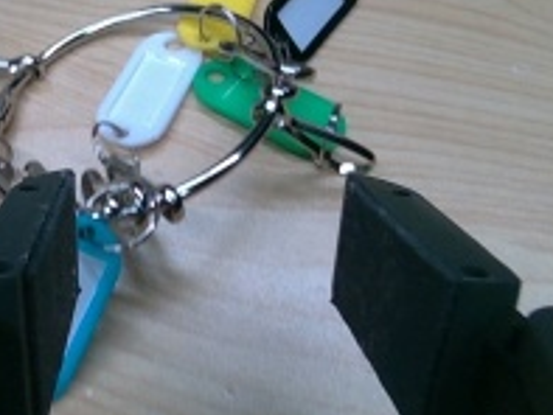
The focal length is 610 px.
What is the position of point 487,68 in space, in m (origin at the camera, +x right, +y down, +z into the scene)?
(0.062, -0.042, 0.200)

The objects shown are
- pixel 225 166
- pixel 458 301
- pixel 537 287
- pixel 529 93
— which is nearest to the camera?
pixel 458 301

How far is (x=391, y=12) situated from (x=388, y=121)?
0.045m

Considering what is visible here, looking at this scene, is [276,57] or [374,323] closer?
[374,323]

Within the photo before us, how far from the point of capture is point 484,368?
0.079m

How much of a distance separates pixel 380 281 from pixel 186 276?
0.075 m

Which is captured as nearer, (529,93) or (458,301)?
(458,301)

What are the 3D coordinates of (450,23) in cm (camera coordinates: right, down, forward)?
(5.4, -5.9, 20.8)

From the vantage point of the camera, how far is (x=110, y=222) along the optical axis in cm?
13.3

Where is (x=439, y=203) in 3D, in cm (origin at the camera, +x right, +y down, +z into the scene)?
(4.2, -0.1, 17.5)

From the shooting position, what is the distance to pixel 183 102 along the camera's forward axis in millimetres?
183

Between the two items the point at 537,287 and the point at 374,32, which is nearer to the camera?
the point at 537,287

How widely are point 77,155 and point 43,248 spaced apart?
0.329 ft

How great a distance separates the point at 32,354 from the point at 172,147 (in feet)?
0.362

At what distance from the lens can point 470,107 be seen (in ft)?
0.628

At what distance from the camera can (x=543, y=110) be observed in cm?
19.3

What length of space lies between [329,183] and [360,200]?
0.077 m

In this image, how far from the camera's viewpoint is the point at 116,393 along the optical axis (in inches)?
5.53

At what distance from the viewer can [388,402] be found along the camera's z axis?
148 millimetres

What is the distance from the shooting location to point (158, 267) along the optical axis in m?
0.157

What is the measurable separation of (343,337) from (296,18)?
98mm

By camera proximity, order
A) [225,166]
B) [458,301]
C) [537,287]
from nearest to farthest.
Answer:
1. [458,301]
2. [225,166]
3. [537,287]

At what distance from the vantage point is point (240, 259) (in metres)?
0.161
